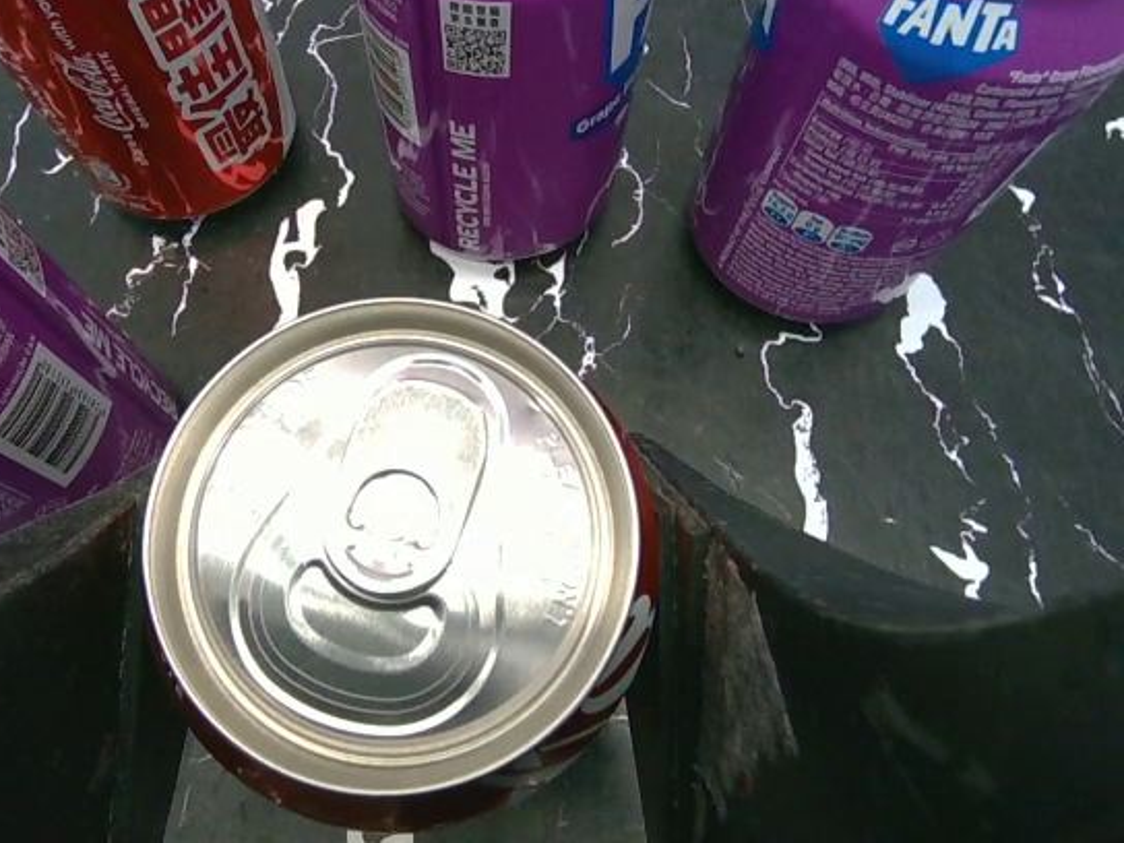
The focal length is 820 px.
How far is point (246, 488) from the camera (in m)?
0.09
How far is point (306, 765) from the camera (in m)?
0.08
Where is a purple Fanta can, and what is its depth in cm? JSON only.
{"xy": [939, 25], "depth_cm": 13.1}
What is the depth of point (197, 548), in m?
0.09
